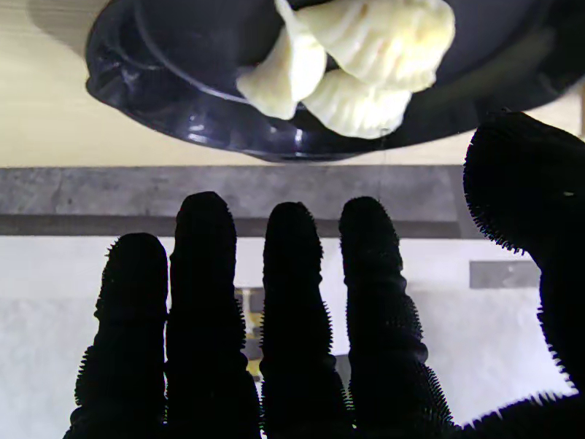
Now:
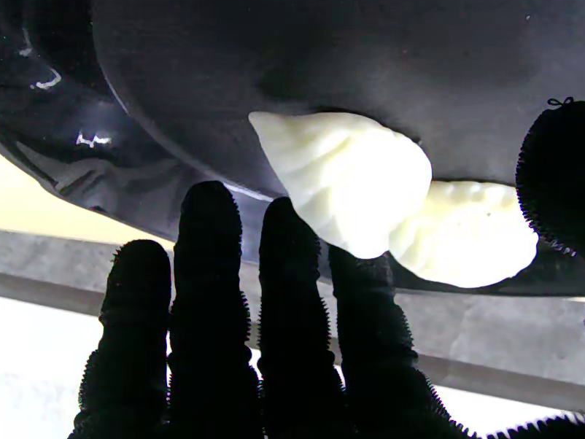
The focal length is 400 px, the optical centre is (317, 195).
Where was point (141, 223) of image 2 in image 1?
[139, 117]
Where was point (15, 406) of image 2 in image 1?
out of view
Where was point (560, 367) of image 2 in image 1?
[424, 212]
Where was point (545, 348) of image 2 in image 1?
[414, 201]
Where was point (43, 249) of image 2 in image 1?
out of view
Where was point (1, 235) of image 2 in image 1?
out of view
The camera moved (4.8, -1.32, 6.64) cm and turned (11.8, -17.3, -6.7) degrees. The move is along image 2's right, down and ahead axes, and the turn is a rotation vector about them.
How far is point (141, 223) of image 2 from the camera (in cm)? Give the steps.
In image 1: (139, 117)
Lens distortion: small
With the camera's turn undone = (139, 117) rotated by (-11.8, 17.3, 6.7) degrees = (277, 192)
Parallax in x = 277 - 141 = 136 px
Pixels from centre = 277 - 317 = -40 px
Depth = (focal length * move right - pixels from centre * move ahead) / parallax = (400 * 4.8 - (-40) * 6.64) / 136 = (1920 - (-265.6)) / 136 = 2185.6 / 136 = 16.1 cm
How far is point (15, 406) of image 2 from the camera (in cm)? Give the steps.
In image 1: out of view, so can't triangulate
Depth ≈ 37.0 cm
